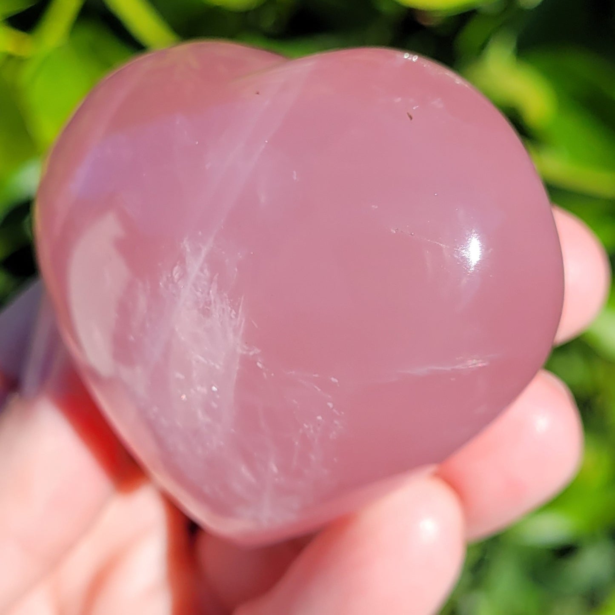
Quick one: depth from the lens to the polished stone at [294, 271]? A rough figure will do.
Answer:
10 cm
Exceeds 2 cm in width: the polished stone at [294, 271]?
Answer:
yes
